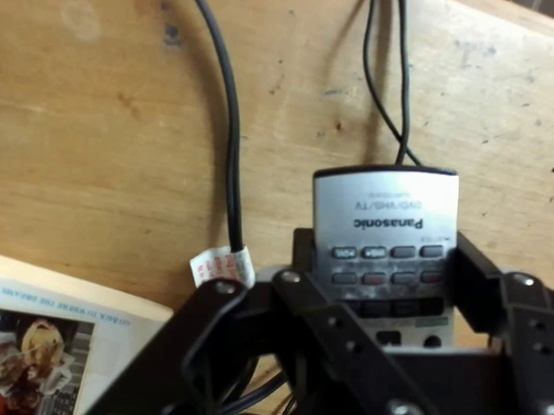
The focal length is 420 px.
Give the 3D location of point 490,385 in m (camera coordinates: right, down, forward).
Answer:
(0.043, 0.036, 0.083)

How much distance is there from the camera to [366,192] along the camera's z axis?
0.473 feet

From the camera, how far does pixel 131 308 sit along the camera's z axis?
21.0 centimetres

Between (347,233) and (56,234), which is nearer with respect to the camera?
(347,233)

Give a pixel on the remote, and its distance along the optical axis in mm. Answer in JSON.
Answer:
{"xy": [385, 210], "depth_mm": 144}

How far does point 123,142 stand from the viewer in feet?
0.658

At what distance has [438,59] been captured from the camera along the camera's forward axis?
225 millimetres

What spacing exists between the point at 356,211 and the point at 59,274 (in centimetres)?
15.0

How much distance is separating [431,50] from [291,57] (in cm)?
7.8

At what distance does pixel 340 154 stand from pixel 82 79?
0.128 meters

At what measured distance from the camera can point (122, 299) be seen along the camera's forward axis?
0.701 feet

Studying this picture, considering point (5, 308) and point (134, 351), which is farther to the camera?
point (134, 351)

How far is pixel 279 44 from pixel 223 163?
64mm

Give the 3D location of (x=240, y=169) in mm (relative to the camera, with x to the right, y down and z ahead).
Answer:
(-18, -20, 217)

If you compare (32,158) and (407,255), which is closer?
(407,255)

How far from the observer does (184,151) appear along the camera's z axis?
20.8 cm

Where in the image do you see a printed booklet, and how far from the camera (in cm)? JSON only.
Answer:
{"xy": [36, 334], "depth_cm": 19.8}

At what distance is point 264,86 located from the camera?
0.208 meters

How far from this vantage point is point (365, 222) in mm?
144
